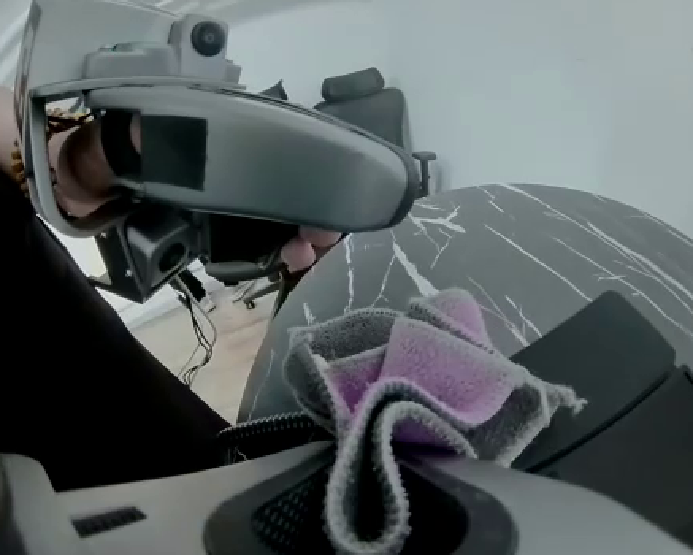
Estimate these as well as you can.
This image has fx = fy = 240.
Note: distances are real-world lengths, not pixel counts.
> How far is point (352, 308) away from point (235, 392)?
About 116.8 cm
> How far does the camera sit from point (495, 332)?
About 18.8 cm
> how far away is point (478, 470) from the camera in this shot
About 5.6 cm
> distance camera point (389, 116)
About 123.3 cm
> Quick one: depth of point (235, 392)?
About 110.0 cm
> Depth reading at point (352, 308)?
About 25.6 cm
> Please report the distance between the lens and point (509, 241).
About 28.6 cm
